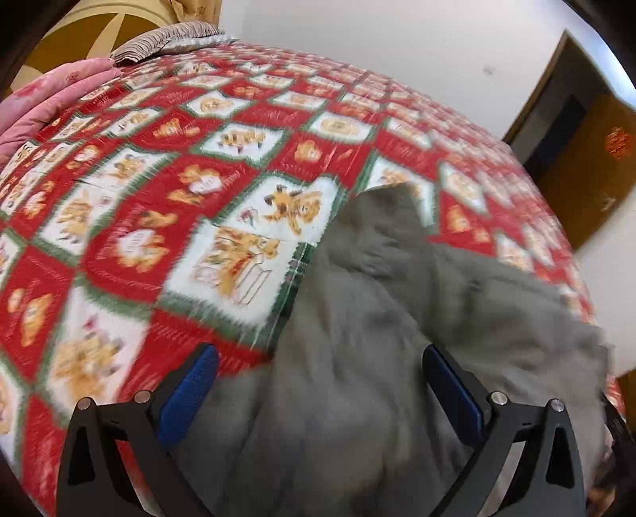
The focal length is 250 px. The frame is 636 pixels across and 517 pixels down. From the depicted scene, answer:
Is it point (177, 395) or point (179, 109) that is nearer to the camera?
point (177, 395)

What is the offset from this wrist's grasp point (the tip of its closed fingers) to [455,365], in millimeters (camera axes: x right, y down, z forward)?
(55, 3, -47)

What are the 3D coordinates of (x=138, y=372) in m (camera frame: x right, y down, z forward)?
(-0.090, 0.050, 0.090)

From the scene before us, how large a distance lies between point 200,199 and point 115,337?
114 mm

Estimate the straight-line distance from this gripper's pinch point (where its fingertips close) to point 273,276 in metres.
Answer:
0.043

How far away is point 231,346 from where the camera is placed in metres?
0.111

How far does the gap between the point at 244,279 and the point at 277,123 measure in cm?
22.3

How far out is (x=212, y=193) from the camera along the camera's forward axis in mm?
167

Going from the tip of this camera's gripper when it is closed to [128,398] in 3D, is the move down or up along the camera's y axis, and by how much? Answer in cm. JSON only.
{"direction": "down", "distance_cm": 2.6}

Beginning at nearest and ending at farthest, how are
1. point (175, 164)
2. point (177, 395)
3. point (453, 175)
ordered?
point (177, 395) → point (175, 164) → point (453, 175)

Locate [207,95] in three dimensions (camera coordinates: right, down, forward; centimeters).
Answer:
(-17.5, -27.7, 27.6)

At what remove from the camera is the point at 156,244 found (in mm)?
132

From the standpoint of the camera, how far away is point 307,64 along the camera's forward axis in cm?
57.0

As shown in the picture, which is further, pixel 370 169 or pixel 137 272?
pixel 370 169

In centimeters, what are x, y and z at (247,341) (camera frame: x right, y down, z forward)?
(-3.6, 3.4, 11.5)

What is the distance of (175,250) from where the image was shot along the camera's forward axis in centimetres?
13.3

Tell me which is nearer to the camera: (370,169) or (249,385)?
(249,385)

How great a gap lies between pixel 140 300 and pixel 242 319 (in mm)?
62

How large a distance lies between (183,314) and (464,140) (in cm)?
67.2

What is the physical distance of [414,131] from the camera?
0.352 meters

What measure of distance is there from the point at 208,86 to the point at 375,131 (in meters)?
0.300

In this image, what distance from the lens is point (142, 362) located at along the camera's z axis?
0.306 feet

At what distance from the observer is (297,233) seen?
160 millimetres

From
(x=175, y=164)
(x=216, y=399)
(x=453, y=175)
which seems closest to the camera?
(x=216, y=399)

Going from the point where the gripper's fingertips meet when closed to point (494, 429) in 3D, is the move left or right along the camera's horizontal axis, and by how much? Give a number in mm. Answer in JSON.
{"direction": "right", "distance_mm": 51}

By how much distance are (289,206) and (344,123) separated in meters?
0.201

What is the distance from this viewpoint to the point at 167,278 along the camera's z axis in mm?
122
